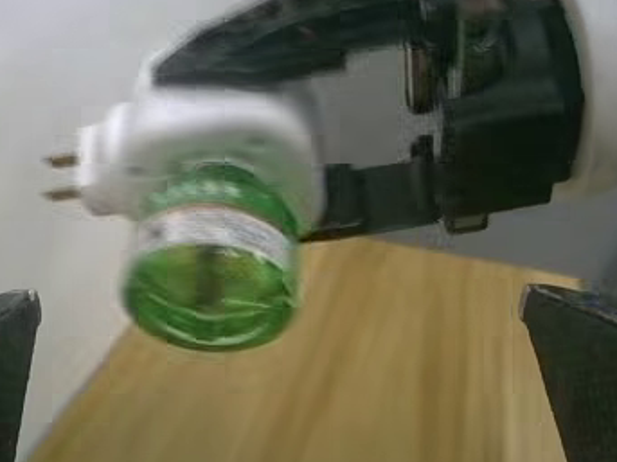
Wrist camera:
What's the depth to the spot at (612, 40)? [centimeters]

16.7

Distance of the spot at (186, 374) from the lens? [centimeters]

38.6

Is the heater seen at (198, 162) nearer than 30 centimeters to the camera or not?

Yep.

need distance the spot at (152, 248) to the spot at (484, 108)
[centimeters]

8.4

What depth does the camera see the spot at (152, 248) at? [centimeters]

14.4

Guess how far the spot at (261, 213) is from the lens. [centimeters]

15.2

Camera-to-spot at (599, 67) range? [centimeters]

16.8

